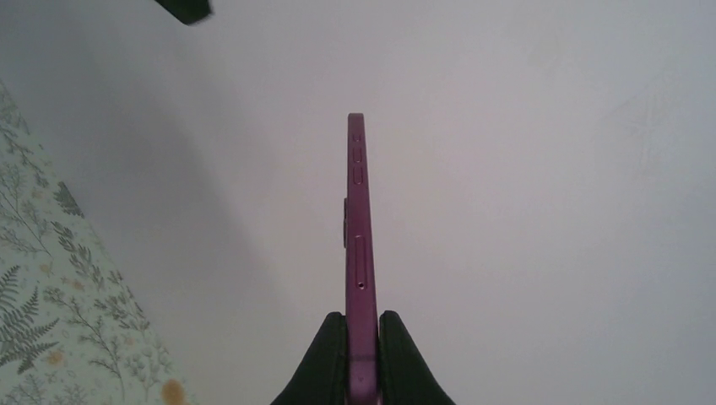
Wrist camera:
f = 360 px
Q1. I'm wondering how far the spot at x=653, y=313 is from the spot at x=611, y=191. Report lengths in m.
A1. Just about 0.176 m.

Q2. Looking at this photo, what's the depth of the spot at x=364, y=170, in m?
A2. The camera is 0.133 m from the spot at x=364, y=170.

Q3. The spot at x=653, y=313 — depth, in m?
A3. Around 0.483 m.

